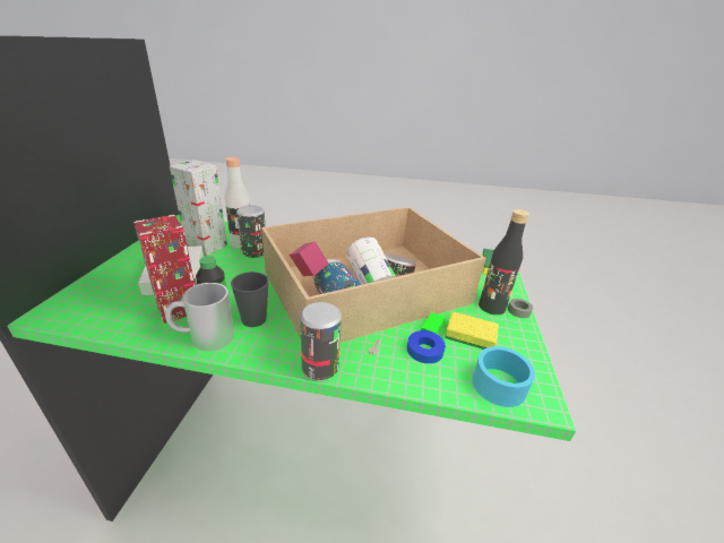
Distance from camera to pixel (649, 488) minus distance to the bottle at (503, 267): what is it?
19.3 inches

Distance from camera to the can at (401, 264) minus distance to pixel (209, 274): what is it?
5.3 inches

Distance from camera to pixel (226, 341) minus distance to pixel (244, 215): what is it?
-8.4 inches

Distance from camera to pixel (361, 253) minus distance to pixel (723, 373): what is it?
-37.7 inches

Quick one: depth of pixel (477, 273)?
31.7 inches

